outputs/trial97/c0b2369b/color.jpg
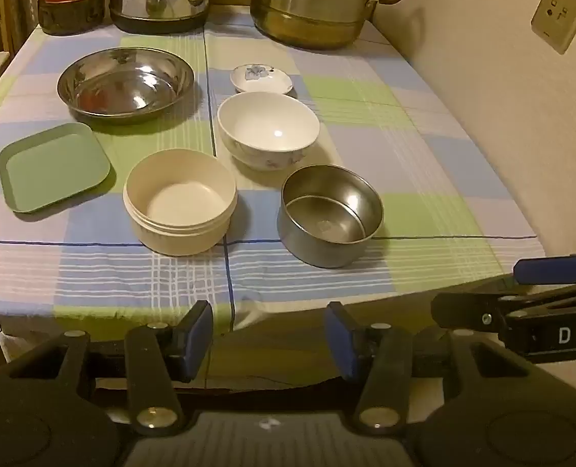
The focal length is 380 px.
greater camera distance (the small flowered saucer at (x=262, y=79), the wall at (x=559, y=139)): The small flowered saucer.
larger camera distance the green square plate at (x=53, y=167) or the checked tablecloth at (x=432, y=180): The checked tablecloth.
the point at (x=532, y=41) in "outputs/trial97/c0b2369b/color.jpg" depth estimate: 18 inches.
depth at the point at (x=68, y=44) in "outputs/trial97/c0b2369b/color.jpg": 24 inches.
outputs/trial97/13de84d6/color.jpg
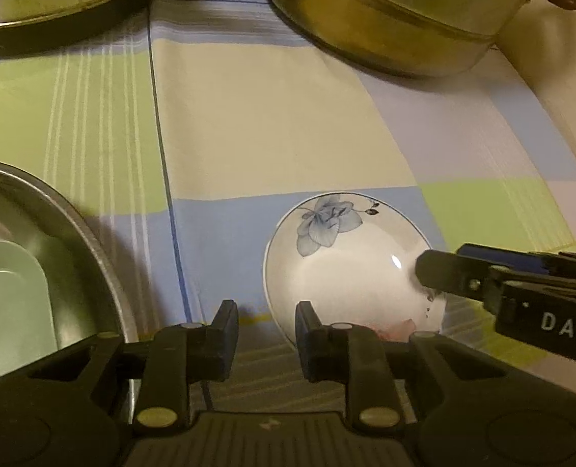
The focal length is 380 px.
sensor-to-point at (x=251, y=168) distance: 9 inches.
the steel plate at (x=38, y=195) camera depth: 6 inches.
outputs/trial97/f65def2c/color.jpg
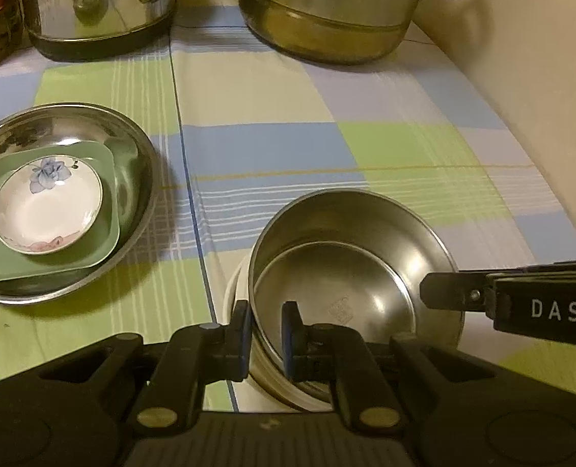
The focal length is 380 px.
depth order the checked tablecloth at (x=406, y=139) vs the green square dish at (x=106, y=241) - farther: The checked tablecloth.
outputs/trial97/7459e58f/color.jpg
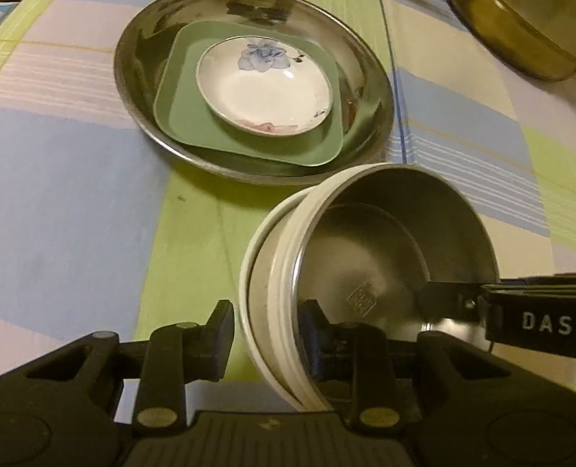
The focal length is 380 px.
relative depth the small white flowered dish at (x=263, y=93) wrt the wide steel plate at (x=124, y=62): 2 inches.
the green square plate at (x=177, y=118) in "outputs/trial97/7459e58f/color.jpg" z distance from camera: 10 inches.
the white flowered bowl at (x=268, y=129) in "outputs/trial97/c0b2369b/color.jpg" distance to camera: 19 inches.
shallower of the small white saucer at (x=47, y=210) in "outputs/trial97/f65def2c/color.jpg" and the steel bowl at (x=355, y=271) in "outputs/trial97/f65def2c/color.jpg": The steel bowl.
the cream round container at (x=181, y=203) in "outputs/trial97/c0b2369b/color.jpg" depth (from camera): 17 inches.
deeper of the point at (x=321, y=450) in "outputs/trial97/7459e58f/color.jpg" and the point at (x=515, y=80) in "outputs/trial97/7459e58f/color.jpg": The point at (x=515, y=80) in "outputs/trial97/7459e58f/color.jpg".
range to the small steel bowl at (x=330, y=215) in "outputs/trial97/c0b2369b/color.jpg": 18 inches.
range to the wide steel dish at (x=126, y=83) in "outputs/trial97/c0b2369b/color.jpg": 21 inches.
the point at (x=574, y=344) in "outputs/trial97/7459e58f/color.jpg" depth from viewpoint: 4 inches.
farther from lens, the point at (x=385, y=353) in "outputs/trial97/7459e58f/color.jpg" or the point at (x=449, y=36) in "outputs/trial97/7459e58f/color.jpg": The point at (x=449, y=36) in "outputs/trial97/7459e58f/color.jpg".
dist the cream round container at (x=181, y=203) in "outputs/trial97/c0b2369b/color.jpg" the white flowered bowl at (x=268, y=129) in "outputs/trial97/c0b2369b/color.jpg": 6 inches.
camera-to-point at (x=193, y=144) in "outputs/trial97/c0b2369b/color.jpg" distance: 19 inches.
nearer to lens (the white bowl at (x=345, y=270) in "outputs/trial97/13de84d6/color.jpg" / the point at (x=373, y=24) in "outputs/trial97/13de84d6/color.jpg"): The white bowl at (x=345, y=270) in "outputs/trial97/13de84d6/color.jpg".
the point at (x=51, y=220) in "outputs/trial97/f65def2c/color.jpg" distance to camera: 11 inches.
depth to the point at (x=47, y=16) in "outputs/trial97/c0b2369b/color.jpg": 23 inches.
